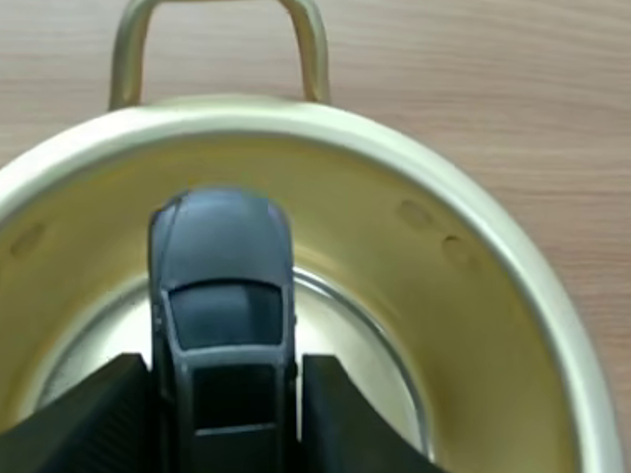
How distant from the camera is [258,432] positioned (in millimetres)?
108

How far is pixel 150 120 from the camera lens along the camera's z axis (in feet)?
0.531

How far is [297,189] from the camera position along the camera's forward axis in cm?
18.9

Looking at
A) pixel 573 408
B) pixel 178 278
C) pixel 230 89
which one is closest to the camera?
pixel 178 278

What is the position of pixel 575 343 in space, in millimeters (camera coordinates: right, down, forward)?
(63, 26, 158)

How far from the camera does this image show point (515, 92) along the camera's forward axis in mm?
275

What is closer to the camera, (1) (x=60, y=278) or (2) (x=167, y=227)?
(2) (x=167, y=227)

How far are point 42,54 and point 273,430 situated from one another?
19.0 centimetres

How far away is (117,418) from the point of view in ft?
0.320

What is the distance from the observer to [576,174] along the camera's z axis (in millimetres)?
265

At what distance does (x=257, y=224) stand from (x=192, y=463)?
42 millimetres

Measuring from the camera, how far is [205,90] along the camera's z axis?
9.67 inches

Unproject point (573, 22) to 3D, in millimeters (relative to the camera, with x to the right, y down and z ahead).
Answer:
(120, -99, 296)

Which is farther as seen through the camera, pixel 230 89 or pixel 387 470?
pixel 230 89

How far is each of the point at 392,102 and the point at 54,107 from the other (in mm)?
130

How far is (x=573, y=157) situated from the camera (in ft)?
0.879

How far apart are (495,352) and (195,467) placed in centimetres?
9.8

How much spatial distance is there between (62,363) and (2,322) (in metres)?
0.030

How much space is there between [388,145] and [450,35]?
13.0 centimetres

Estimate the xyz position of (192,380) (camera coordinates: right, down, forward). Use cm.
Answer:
(-2.0, 2.3, 10.5)

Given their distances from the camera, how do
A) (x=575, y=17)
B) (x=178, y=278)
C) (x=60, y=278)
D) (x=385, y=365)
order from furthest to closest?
(x=575, y=17), (x=385, y=365), (x=60, y=278), (x=178, y=278)

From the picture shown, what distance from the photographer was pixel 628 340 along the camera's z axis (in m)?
0.242

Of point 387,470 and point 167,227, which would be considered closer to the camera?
point 387,470
